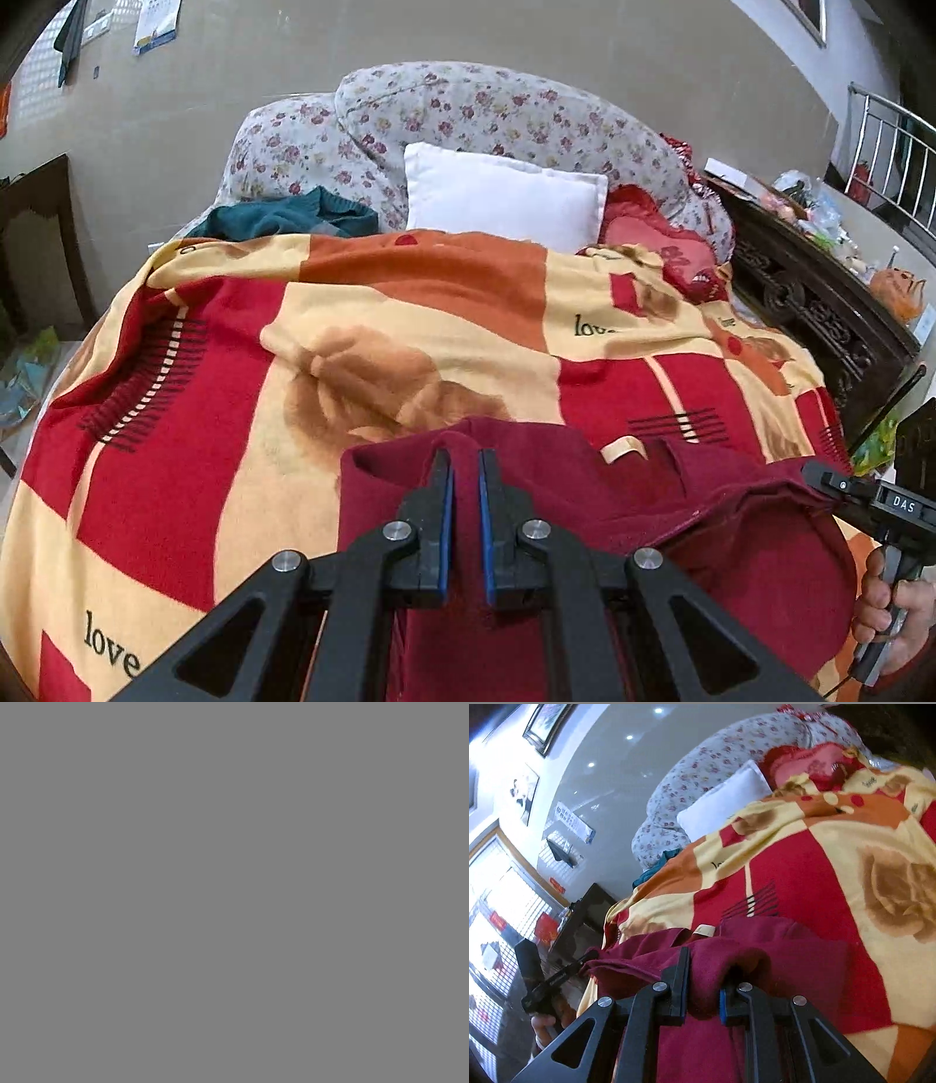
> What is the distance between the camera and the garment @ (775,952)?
149 millimeters
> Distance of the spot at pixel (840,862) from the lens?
168 millimeters
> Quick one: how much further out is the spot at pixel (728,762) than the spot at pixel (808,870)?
339 millimeters
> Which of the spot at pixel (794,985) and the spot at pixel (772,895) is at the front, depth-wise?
the spot at pixel (794,985)
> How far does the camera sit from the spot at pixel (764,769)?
488 millimeters
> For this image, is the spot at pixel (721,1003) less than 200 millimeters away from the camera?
yes
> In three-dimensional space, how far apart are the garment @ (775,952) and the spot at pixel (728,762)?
720 millimeters
